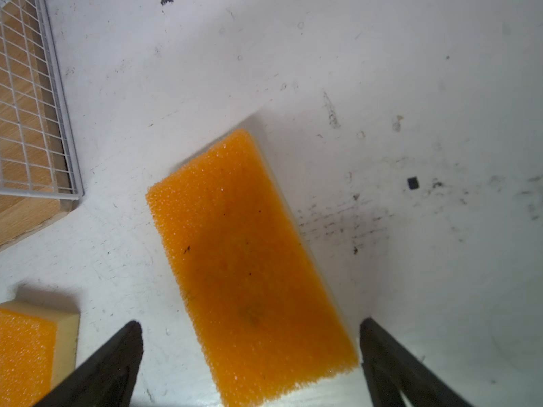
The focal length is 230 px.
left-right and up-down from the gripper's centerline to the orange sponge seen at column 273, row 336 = 1.1 cm to the right, 1.1 cm down
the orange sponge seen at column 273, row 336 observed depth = 10.4 cm
